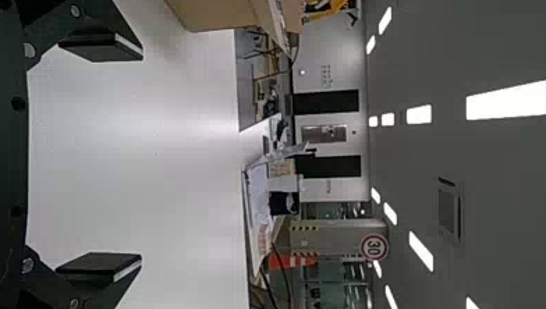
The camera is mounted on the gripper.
Question: Estimate how far from the lens point (346, 181) is. (Unit: cm)
Answer: 839 centimeters

Question: Which is nearer to the camera, would you say: point (358, 114) or point (146, 269)?
Answer: point (146, 269)

Question: Tell me the distance from the viewpoint to point (340, 107). (Unit: cm)
Answer: 825 centimeters

Question: How far is point (354, 131) from me, looking through this camera? (Unit: cm)
Answer: 832 centimeters

Question: Tell me how far into the scene point (360, 50) sits, measured from the camera. (Unit: cm)
Answer: 822 centimeters

Question: What is the direct line distance between point (360, 50) and point (340, 107)? (Unit: cm)
Answer: 166 centimeters

Question: What's the camera's distance to point (302, 119)? (Unit: cm)
Answer: 834 centimeters

